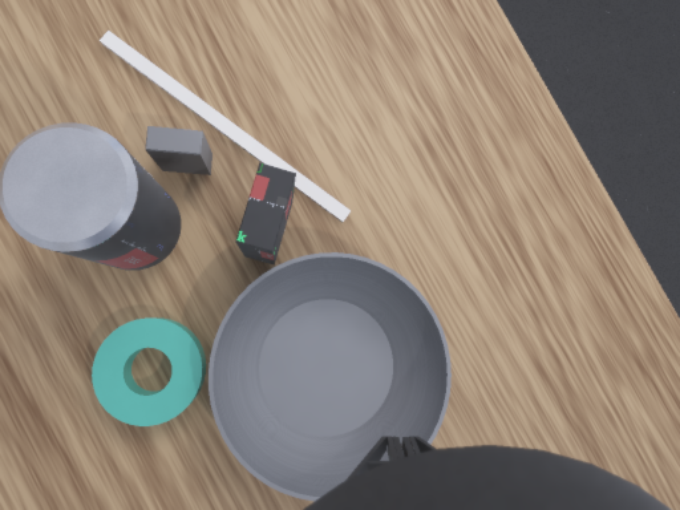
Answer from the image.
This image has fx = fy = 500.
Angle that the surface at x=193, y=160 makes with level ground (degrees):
89°
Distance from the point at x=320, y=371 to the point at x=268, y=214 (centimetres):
13.2 cm
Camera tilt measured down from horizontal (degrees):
81°
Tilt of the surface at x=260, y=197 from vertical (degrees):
90°
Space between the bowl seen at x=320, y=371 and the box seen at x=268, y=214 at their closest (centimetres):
0.5 cm
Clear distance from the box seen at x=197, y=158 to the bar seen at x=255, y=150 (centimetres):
1.7 cm
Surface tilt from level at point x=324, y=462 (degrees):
49°
